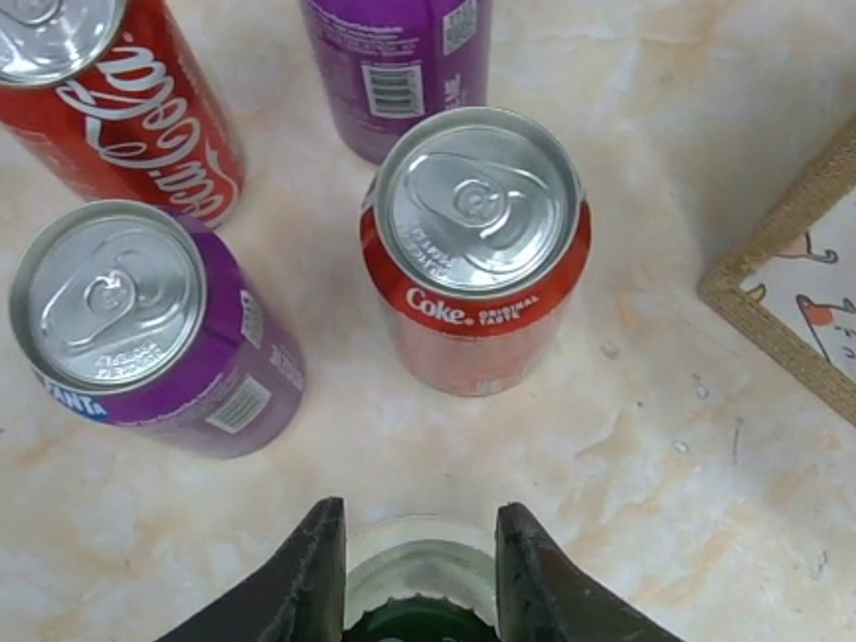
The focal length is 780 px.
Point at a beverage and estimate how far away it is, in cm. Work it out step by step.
Location: (66, 38)
Opposite edges: (10, 130), (183, 38)
Size in pixels = √((183 - 10)² + (130 - 38)²) = 196 px
Physical size ≈ 5.9 cm
Depth = focal length · physical size / size in pixels = 780 · 5.9 / 196 = 23.5 cm
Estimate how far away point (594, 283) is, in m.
0.316
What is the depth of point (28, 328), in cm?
20.5
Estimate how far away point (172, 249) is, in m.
0.205
